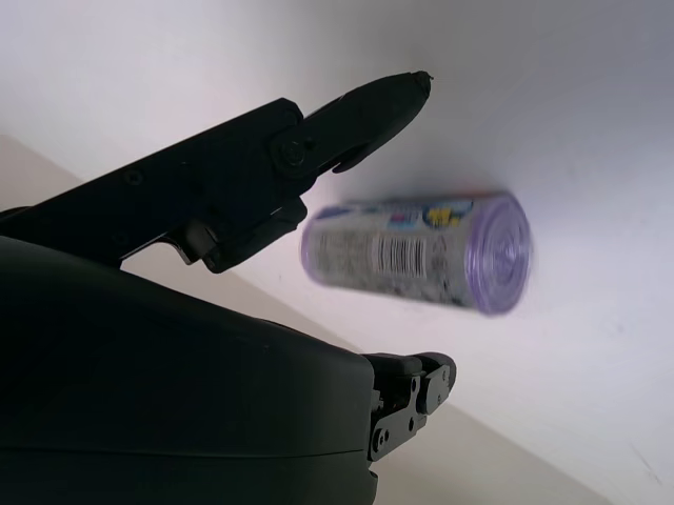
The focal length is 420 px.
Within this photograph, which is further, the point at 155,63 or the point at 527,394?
the point at 527,394

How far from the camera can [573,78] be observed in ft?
0.400

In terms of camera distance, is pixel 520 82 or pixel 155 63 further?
pixel 155 63

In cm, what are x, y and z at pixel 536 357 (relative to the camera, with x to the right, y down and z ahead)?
(13.3, 7.2, 28.6)

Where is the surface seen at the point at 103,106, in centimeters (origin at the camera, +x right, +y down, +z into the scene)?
(-19.7, -11.9, 33.3)

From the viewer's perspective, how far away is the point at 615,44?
0.359 ft

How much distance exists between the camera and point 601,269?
0.184 meters

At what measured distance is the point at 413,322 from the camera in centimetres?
34.9

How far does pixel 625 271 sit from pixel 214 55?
8.57 inches

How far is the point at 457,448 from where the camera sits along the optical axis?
0.500m

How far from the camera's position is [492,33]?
4.87 inches

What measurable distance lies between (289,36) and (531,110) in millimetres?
100

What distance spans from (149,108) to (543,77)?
0.266 m

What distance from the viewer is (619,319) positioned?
206 mm

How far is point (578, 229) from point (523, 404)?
0.259 meters

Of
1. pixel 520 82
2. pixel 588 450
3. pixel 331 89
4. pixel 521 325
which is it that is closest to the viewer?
pixel 520 82

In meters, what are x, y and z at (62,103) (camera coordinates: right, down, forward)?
(-0.260, -0.138, 0.377)

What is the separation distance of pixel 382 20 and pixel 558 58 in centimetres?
5.8

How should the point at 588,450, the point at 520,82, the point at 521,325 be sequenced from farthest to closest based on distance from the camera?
the point at 588,450, the point at 521,325, the point at 520,82

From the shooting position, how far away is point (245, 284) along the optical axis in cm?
52.9

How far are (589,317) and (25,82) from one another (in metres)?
0.501

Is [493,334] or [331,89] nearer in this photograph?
[331,89]

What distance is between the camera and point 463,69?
0.454 ft
